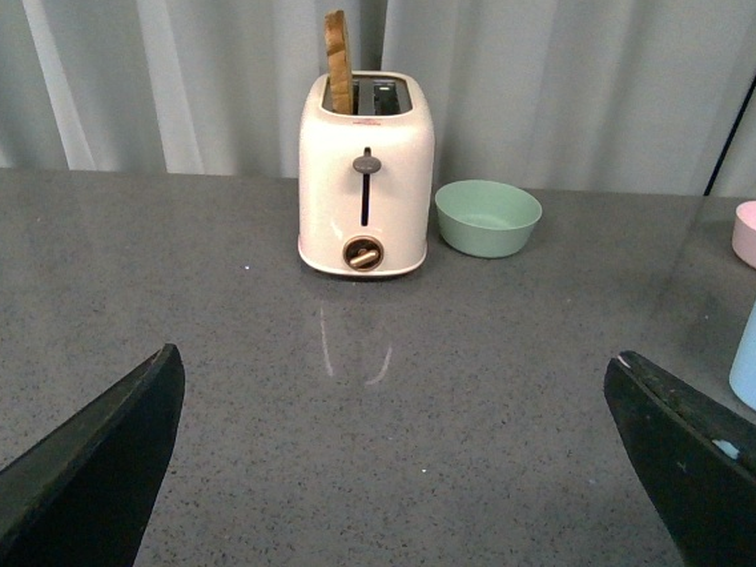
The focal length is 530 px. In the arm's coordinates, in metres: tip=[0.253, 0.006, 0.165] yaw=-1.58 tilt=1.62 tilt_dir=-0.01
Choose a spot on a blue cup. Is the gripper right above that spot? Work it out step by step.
Blue cup: pixel (750, 370)
Where the gripper would land: below the image
Offset right in the image: about 0.314 m
Offset up in the image: about 0.243 m
Image right, in the arm's axes = (cos(yaw), sin(yaw)) = (cos(-1.58), sin(-1.58)) = (-0.009, -1.000)
Image up, in the arm's axes = (-sin(yaw), cos(yaw)) = (1.000, -0.009)
Move = offset right * image right + offset up * image up = 0.314 * (-0.009, -1.000) + 0.243 * (1.000, -0.009) = (0.240, -0.316) m
Goal = tip + move = (0.253, 0.006) + (0.240, -0.316) = (0.493, -0.310) m
Distance to move = sqrt(0.240^2 + (-0.316)^2) = 0.397 m
Lined up (within 0.02 m)? 0.397 >= 0.02, so no
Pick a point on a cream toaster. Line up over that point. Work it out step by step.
Cream toaster: pixel (365, 161)
Where the gripper would land: below the image
Offset right in the image: about 0.013 m
Offset up in the image: about 0.358 m
Image right, in the arm's axes = (cos(yaw), sin(yaw)) = (cos(-1.58), sin(-1.58)) = (-0.009, -1.000)
Image up, in the arm's axes = (-sin(yaw), cos(yaw)) = (1.000, -0.009)
Move = offset right * image right + offset up * image up = 0.013 * (-0.009, -1.000) + 0.358 * (1.000, -0.009) = (0.358, -0.016) m
Goal = tip + move = (0.253, 0.006) + (0.358, -0.016) = (0.611, -0.010) m
Distance to move = sqrt(0.358^2 + (-0.016)^2) = 0.358 m
Lined up already (within 0.02 m)? 0.358 >= 0.02, so no
